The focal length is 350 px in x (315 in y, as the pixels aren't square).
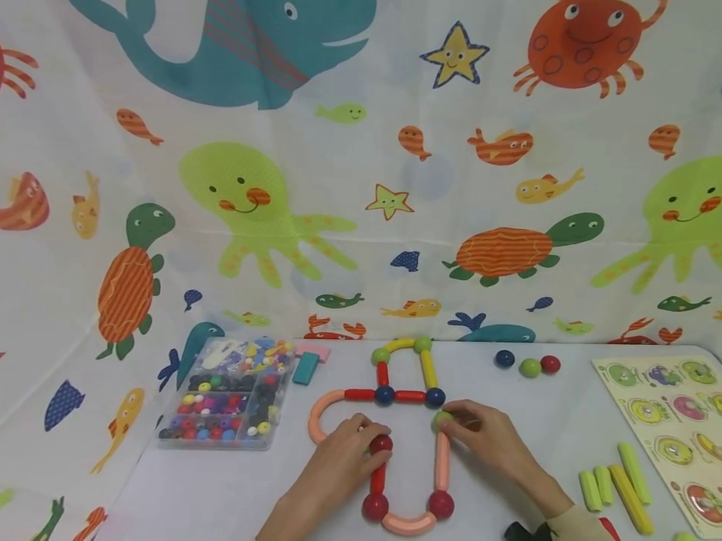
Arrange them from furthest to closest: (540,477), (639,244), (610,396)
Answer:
(610,396), (639,244), (540,477)

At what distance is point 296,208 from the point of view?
0.50m

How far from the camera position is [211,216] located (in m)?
0.53

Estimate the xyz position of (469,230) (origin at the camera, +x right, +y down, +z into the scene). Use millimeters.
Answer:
(159, -66, 501)

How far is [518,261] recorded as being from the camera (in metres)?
0.54

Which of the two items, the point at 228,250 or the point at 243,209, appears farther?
the point at 228,250

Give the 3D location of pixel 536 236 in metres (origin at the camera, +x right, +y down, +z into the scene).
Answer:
(0.264, -0.056, 0.509)

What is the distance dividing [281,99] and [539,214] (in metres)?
0.37

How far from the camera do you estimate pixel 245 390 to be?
24.12 inches

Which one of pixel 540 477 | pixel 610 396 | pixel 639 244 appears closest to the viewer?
pixel 540 477

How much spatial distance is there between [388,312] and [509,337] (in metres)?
0.25

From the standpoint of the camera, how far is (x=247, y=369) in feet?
2.12

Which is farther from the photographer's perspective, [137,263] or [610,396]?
[610,396]

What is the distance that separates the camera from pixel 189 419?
572 millimetres

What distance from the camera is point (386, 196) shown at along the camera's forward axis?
1.548ft

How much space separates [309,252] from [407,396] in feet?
1.01

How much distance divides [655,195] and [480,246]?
23.9 centimetres

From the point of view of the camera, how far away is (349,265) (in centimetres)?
57.6

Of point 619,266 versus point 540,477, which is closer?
point 540,477

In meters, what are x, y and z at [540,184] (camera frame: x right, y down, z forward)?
(0.236, -0.125, 0.446)

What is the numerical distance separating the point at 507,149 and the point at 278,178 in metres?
0.29

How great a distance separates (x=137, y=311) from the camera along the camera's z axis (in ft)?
1.68

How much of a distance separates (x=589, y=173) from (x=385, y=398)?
0.48 m
